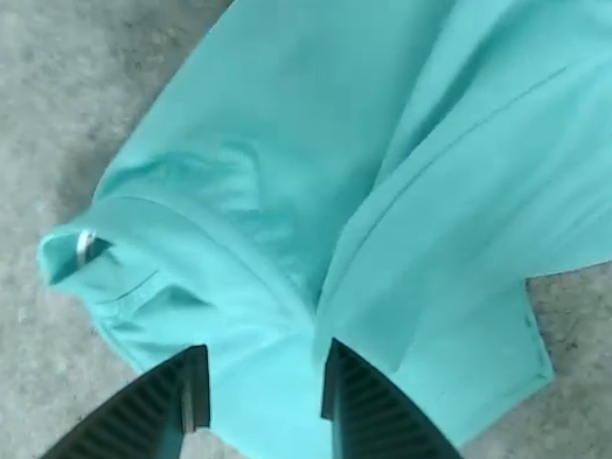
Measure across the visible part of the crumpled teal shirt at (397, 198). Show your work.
Physical size ≈ 15.3 cm
Edge pixels: (201, 42), (528, 303)
Apparent size = √((528 - 201)² + (303 - 42)²) = 418 px
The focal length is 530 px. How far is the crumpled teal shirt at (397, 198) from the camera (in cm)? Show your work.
Depth = focal length × physical size / apparent size = 530 × 15.3 / 418 = 19.4 cm
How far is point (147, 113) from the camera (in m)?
0.19
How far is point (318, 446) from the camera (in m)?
0.23
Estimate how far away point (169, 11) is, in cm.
17.8
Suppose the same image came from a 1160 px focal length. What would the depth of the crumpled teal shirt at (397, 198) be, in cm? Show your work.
Depth = focal length × physical size / apparent size = 1160 × 15.3 / 418 = 42.5 cm
